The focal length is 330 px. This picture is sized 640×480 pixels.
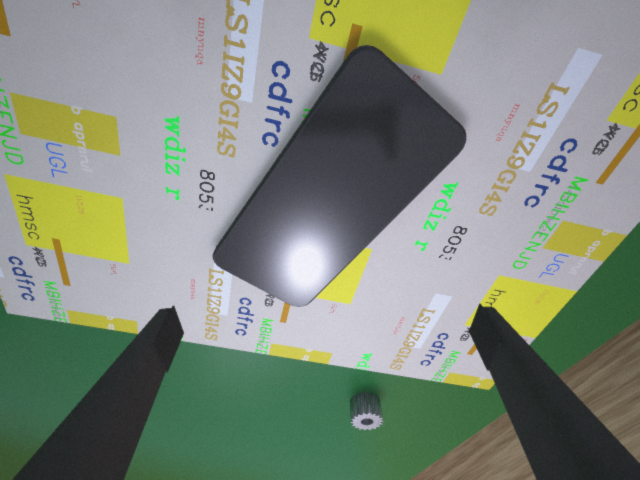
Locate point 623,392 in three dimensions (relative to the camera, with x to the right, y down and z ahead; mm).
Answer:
(413, 208, 449)

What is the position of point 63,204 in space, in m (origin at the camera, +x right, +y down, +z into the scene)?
(-0.158, -0.022, 0.203)

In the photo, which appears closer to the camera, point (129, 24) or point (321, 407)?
point (129, 24)

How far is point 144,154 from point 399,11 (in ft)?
0.49

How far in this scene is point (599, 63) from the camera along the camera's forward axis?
0.517ft

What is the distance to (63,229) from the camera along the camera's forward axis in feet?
0.70

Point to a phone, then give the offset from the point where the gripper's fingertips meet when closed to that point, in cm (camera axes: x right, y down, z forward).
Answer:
(340,179), offset (0.9, -6.1, 6.6)

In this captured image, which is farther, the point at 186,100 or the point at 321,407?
the point at 321,407

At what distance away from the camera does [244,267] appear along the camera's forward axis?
0.22 m

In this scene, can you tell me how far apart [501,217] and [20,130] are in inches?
10.99

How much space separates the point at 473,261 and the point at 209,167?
18.0 cm

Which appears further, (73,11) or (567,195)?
(567,195)

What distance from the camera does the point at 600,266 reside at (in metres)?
0.23

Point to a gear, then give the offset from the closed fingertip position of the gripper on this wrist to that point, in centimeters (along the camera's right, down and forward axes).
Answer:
(366, 411), offset (3.9, 12.6, 18.0)

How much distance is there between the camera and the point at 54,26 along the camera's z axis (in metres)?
0.15

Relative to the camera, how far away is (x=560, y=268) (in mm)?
225

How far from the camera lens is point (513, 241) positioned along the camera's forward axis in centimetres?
21.4

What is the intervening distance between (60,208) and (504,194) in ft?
0.89

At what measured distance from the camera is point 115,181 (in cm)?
19.4
